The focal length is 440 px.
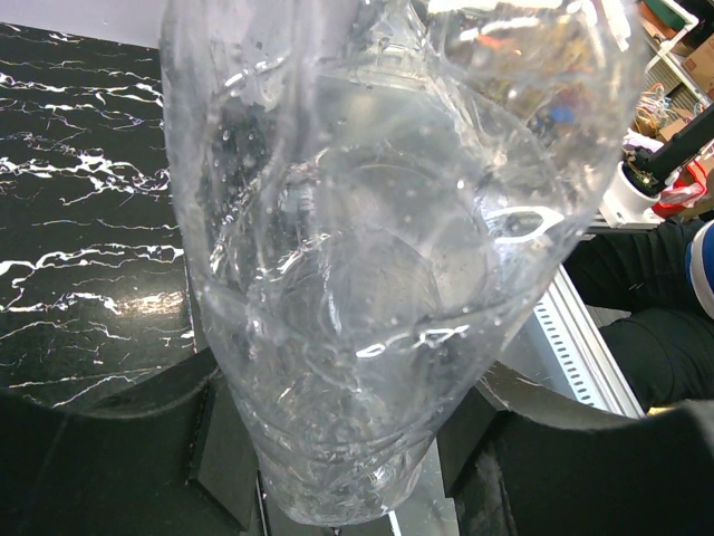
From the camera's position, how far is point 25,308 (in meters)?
0.42

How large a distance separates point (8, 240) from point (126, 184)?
0.14 metres

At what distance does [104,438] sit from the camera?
0.165 feet

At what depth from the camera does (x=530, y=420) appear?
0.210 feet

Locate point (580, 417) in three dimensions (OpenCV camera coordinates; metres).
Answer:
(0.036, 0.023, 0.070)

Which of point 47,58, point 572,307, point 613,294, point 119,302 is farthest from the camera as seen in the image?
point 613,294

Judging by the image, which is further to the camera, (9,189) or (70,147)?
(70,147)

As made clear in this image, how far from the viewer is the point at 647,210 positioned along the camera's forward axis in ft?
2.92

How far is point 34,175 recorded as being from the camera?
0.49 m

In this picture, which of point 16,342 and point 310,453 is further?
point 16,342

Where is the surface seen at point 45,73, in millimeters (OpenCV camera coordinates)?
(-415, -264, 570)

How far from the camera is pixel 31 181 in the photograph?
0.49 metres

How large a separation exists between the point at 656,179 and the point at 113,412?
1.03 meters

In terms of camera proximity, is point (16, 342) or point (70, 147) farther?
point (70, 147)

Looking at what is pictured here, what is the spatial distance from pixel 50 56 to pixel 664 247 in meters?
1.14

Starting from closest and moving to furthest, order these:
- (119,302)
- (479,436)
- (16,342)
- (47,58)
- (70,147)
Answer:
(479,436) → (16,342) → (119,302) → (70,147) → (47,58)

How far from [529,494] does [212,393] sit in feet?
0.19

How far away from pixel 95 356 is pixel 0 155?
270 millimetres

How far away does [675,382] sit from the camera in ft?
2.47

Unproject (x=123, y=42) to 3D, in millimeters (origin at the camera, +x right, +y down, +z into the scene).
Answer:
(-358, -348, 654)

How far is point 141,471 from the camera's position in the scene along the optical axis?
2.32 inches

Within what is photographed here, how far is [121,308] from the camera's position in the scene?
1.485ft
